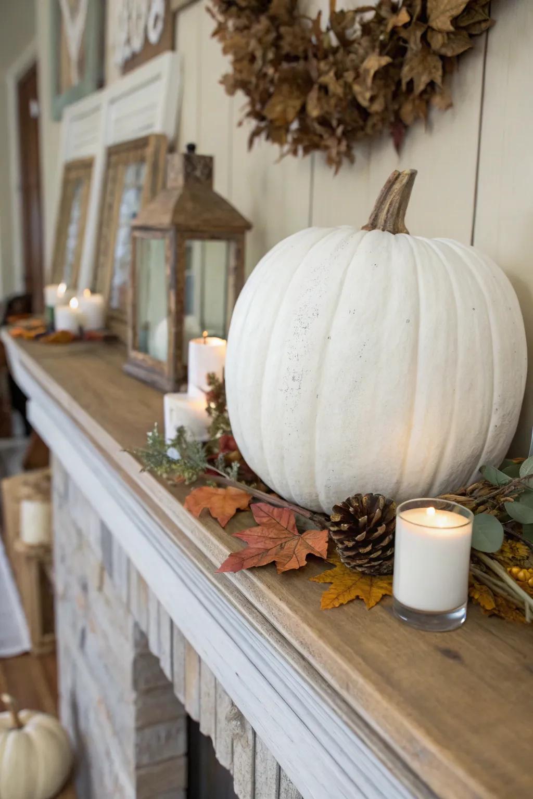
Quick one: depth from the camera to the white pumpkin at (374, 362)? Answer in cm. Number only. 81.6
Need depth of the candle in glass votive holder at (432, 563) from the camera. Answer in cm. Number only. 74.0
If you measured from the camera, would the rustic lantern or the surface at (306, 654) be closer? surface at (306, 654)
